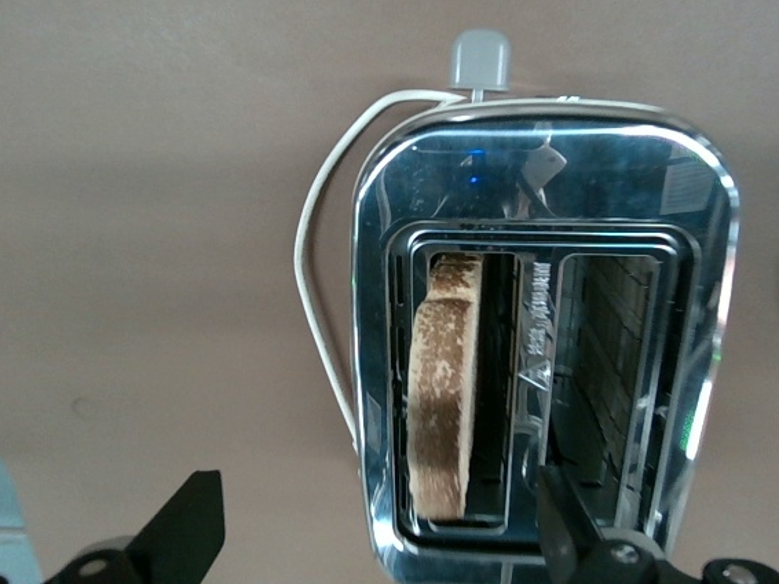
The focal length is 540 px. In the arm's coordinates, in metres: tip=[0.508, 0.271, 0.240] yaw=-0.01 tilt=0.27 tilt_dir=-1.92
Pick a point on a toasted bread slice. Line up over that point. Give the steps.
Toasted bread slice: pixel (443, 382)
Where the gripper would land: (407, 370)
Error right in the picture ≈ 0.018 m
Error up in the picture ≈ 0.019 m (measured parallel to the ground, though from here the point appears below the landing spot)
Picture right, in the arm's axes = (cos(yaw), sin(yaw)) = (cos(-0.01), sin(-0.01)) = (1.000, -0.010)
Picture up, in the arm's axes = (-sin(yaw), cos(yaw)) = (0.010, 1.000)
Move = error right × picture right + error up × picture up = 0.018 × (1.000, -0.010) + 0.019 × (0.010, 1.000) = (0.018, 0.019) m
Goal = tip + move = (0.508, 0.271) + (0.018, 0.019) = (0.526, 0.290) m
Distance to move = √(0.018² + 0.019²) = 0.026 m
Lined up before moving (within 0.02 m)? 0.026 ≥ 0.02, so no
